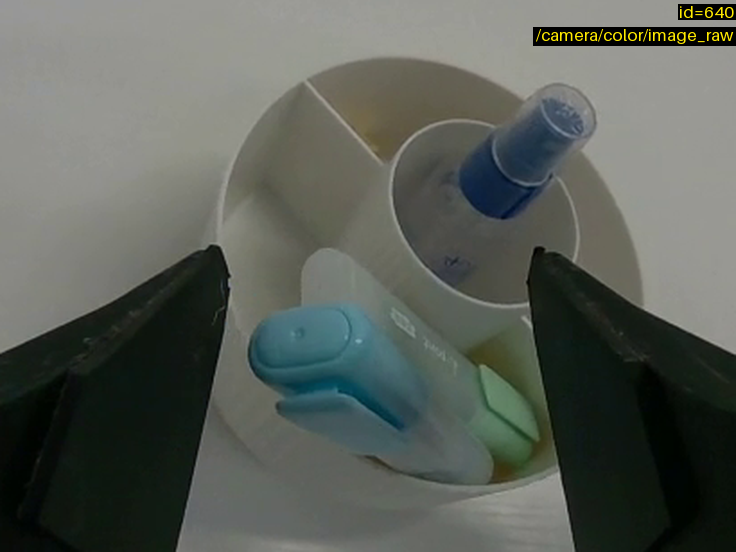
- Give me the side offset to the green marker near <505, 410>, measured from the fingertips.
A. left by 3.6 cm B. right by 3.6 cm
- B
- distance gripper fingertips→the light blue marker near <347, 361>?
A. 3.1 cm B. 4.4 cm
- A
